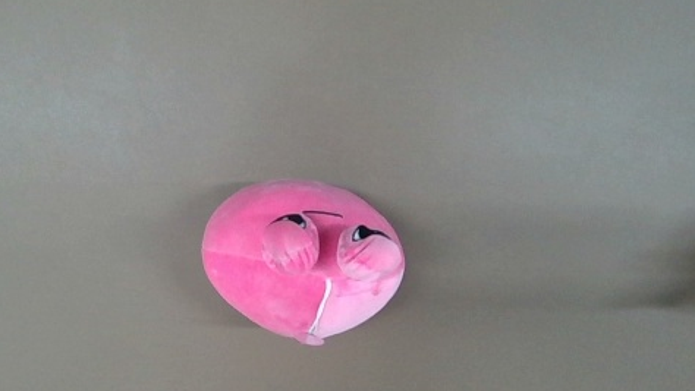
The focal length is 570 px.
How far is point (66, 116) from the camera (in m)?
0.59
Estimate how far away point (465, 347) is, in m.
0.64
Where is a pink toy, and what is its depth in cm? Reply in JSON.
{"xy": [299, 254], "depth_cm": 42.2}
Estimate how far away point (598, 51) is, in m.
0.61
